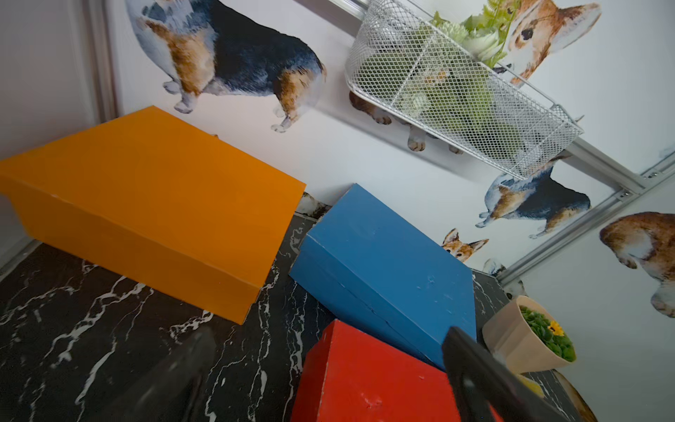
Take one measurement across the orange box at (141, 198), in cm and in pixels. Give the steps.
Actual size ~ 27.1 cm
Opposite edges: (111, 270), (176, 118)
Apparent size = sqrt((176 - 111)**2 + (270 - 118)**2) = 165 px
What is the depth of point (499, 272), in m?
0.845
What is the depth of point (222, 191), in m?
0.387
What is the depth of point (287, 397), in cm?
33.8
